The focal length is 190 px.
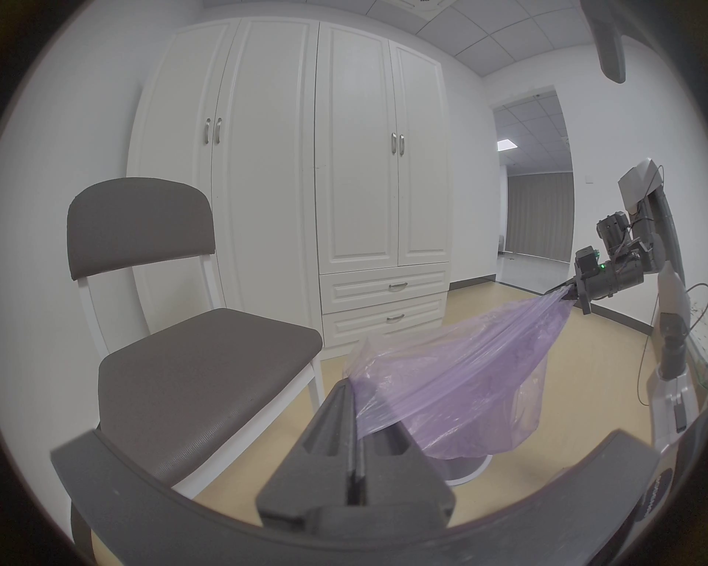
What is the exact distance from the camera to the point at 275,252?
0.710m

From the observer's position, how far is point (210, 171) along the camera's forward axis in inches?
21.09

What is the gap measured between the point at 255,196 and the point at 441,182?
92.5 centimetres

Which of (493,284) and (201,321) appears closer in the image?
(201,321)

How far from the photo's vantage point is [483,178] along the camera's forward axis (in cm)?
177.8

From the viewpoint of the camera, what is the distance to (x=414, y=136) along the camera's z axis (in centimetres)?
79.4

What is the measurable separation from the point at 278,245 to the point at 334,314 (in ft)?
1.285

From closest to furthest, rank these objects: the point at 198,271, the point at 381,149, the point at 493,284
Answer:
the point at 198,271 → the point at 381,149 → the point at 493,284

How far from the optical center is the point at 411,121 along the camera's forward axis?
76.5 centimetres

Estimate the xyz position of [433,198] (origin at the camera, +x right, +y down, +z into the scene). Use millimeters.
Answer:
(424, -458, 924)

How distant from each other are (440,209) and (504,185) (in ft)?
20.209

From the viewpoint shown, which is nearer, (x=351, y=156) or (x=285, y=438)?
(x=285, y=438)

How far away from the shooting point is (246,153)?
0.569 meters

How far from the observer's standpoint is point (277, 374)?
24.2 cm

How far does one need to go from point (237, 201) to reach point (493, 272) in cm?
283.7

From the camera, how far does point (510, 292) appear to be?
1.810 m

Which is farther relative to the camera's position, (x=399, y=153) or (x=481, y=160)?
(x=481, y=160)

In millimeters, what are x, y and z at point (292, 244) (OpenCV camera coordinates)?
(-241, -156, 729)

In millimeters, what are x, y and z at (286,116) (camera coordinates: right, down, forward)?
(-264, -657, 577)

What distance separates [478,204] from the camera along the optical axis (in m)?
1.827

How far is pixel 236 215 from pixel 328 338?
66.9cm

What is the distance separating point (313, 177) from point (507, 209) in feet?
21.640

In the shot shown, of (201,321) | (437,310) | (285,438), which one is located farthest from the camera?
(437,310)
